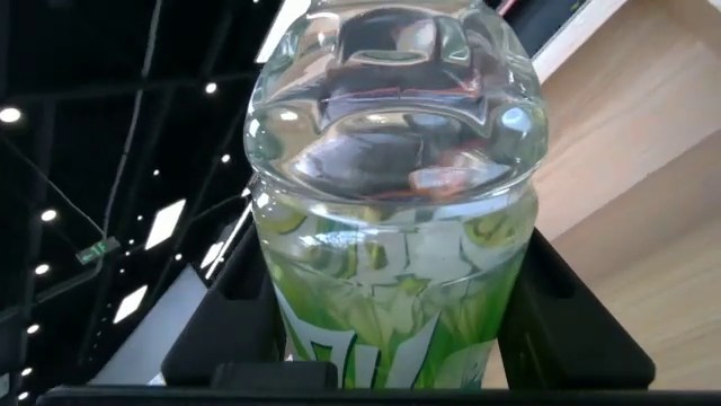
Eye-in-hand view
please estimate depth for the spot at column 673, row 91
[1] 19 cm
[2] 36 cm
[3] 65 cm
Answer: 2
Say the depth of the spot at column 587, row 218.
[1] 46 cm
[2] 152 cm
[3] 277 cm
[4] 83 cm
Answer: 1
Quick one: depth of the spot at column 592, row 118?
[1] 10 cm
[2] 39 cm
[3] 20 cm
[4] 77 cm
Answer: 2
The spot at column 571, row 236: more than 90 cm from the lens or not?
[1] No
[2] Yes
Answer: 1
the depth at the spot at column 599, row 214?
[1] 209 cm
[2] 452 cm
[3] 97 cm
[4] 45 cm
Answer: 4
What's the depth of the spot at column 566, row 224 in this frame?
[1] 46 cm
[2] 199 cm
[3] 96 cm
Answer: 1
